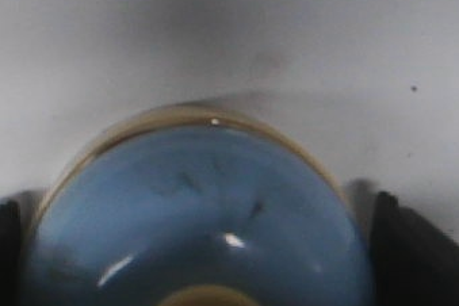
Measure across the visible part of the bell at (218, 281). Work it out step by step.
Physical size: about 5.2 cm
Edge pixels: (19, 281), (371, 281)
Apparent size = 371 - 19 = 352 px
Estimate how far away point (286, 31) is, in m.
0.13
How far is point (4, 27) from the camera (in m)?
0.13
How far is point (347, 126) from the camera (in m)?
0.13
